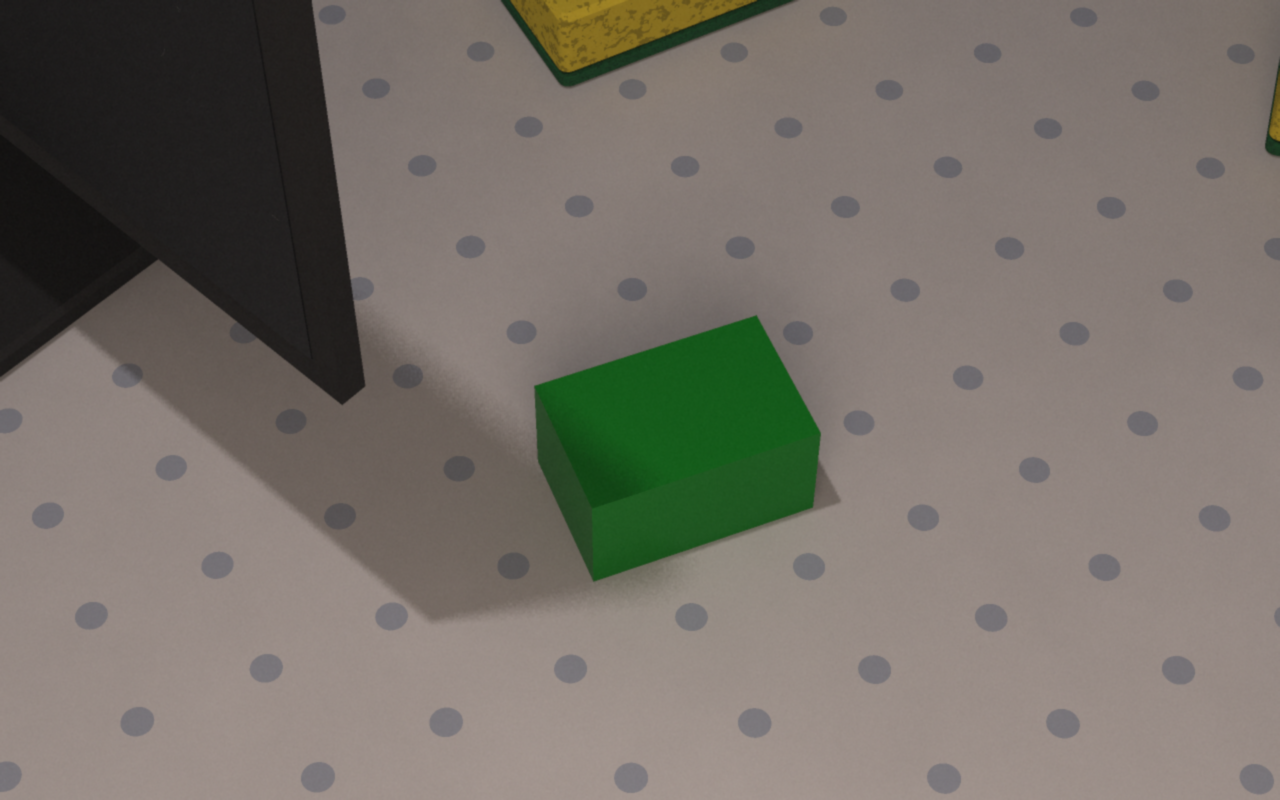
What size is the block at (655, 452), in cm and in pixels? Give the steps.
Real span ≈ 7.7 cm
Edge pixels: (550, 488), (803, 402)
Span in the image = √((803 − 550)² + (488 − 402)²) = 267 px
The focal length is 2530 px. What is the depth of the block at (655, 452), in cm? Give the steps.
Depth = focal length × real span / span in the image = 2530 × 7.7 / 267 = 73.0 cm
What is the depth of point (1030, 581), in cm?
72.3
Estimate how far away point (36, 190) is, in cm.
79.5
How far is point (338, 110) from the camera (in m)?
0.830
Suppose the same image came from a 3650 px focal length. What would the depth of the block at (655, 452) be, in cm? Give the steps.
Depth = focal length × real span / span in the image = 3650 × 7.7 / 267 = 105.3 cm
